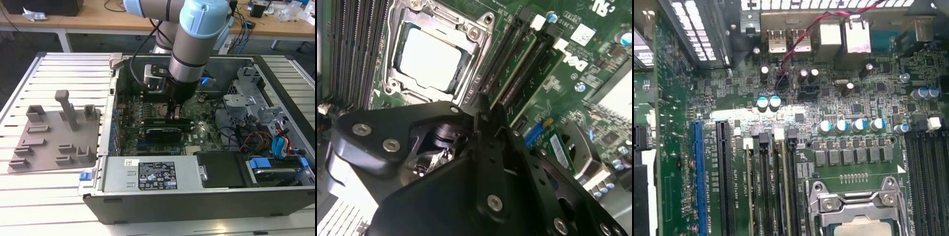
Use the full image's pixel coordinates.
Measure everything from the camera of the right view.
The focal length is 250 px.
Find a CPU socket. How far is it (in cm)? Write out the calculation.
Location: (861, 231)
Opposite edges: (811, 235), (909, 228)
Apparent size = sqrt((909 - 811)**2 + (235 - 228)**2) = 98 px
Actual size ~ 7.3 cm
Depth = focal length * actual size / apparent size = 250 * 7.3 / 98 = 18.6 cm
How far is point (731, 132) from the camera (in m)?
0.187
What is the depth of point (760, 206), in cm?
18.1
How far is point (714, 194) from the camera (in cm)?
18.2
